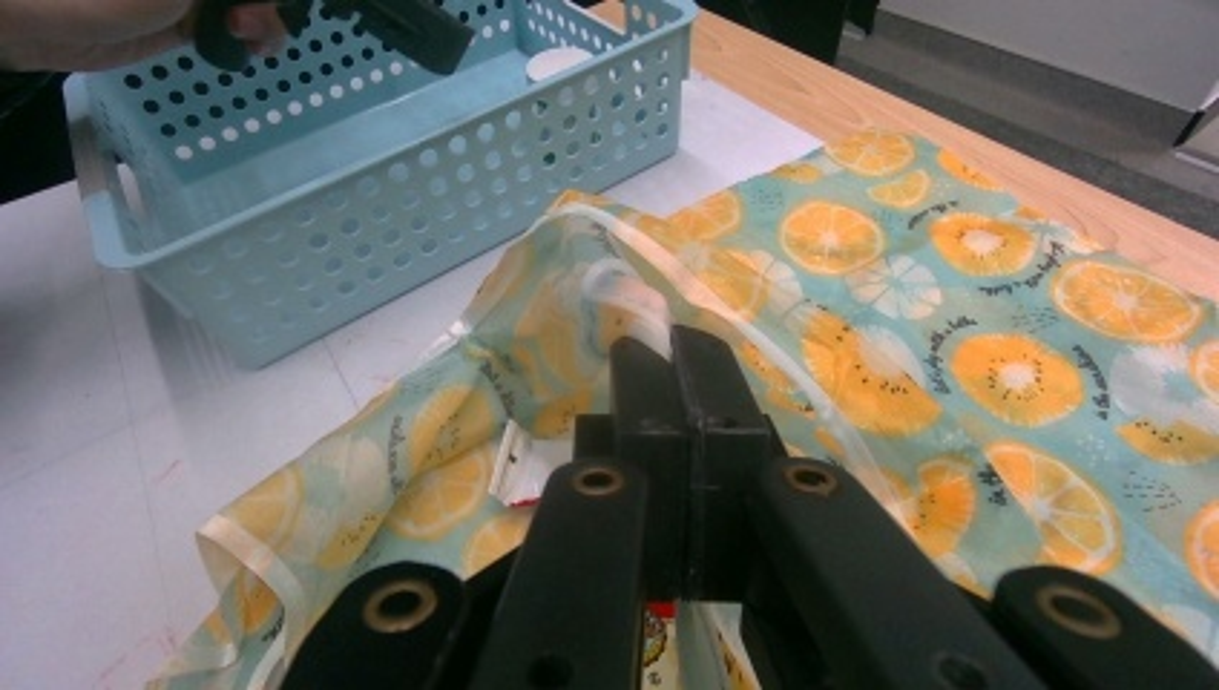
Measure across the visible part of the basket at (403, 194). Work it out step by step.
Real span ≈ 28.1 cm
Edges: (92, 241), (683, 80)
Apparent span = √((683 - 92)² + (241 - 80)²) = 613 px
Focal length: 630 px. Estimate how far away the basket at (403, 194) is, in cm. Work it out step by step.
Depth = focal length × real span / apparent span = 630 × 28.1 / 613 = 28.9 cm
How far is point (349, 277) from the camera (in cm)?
29.7
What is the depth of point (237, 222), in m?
0.247
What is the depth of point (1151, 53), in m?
1.281
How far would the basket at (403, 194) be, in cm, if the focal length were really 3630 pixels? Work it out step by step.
Depth = focal length × real span / apparent span = 3630 × 28.1 / 613 = 166.4 cm
